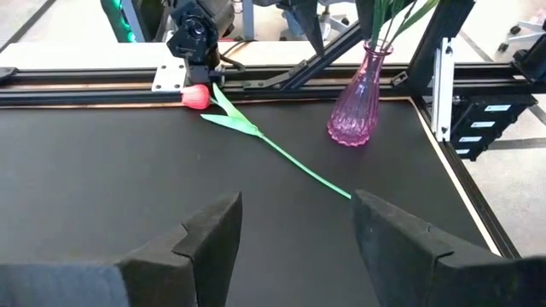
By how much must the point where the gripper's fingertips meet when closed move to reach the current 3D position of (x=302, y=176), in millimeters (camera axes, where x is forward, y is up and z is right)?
(264, -8, 27)

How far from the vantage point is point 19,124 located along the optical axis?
411 mm

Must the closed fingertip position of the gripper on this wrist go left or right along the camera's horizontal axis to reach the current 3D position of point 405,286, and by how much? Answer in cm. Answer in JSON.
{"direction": "right", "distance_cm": 2.3}

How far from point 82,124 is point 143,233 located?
22.1cm

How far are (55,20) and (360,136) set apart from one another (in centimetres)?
300.8

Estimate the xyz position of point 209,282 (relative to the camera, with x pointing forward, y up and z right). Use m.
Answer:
(0.068, -0.031, -0.016)

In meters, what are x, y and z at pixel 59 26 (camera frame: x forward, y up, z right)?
(2.272, 1.072, -1.791)

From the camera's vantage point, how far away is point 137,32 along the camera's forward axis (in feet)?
4.839

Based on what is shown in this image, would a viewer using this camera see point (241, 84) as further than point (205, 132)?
Yes

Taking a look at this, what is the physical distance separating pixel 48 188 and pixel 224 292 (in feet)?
1.250

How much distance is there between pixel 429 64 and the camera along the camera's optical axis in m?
0.438

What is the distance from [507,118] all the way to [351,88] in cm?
38.3

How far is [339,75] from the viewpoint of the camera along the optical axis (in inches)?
19.31

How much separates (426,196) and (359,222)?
0.315m

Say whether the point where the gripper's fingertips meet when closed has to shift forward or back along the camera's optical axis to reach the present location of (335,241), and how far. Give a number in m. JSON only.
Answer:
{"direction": "forward", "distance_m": 0.210}

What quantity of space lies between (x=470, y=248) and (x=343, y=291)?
25.7 centimetres

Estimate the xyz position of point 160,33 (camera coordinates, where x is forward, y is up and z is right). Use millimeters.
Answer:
(1722, 766, -715)

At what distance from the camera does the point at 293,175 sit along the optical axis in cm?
37.4

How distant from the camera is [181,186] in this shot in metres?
0.357

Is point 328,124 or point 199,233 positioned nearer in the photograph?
point 199,233

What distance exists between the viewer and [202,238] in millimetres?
66

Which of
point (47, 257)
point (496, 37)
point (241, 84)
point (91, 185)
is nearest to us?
point (47, 257)

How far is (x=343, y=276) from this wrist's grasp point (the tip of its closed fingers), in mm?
227

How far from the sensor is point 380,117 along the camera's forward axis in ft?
1.465

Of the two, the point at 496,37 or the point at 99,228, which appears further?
the point at 496,37

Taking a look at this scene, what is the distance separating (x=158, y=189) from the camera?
0.353 m

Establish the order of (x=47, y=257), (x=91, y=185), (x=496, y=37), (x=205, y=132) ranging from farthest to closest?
(x=496, y=37) > (x=205, y=132) > (x=91, y=185) > (x=47, y=257)
